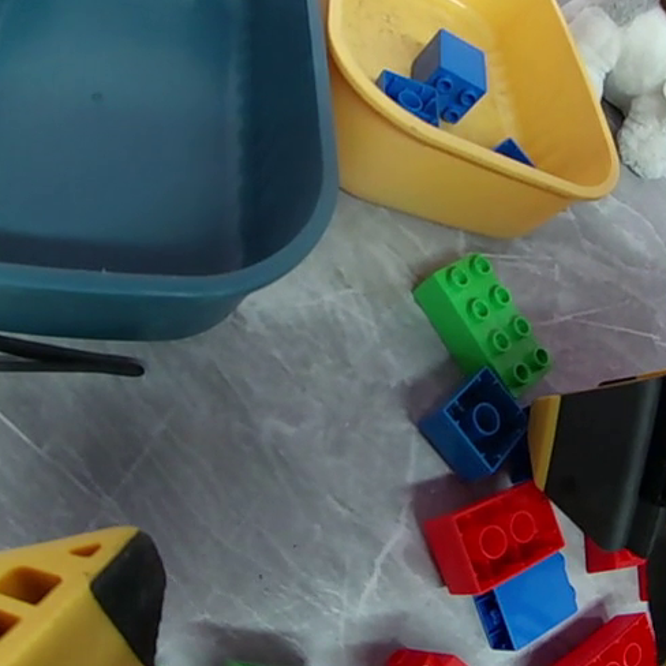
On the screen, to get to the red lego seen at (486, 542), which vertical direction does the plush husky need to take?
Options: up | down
down
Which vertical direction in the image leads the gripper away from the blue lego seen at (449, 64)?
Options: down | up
down
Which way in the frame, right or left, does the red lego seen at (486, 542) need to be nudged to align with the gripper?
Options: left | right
left
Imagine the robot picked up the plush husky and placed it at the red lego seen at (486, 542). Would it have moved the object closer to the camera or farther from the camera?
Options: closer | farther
closer
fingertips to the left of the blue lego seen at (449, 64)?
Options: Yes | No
Yes
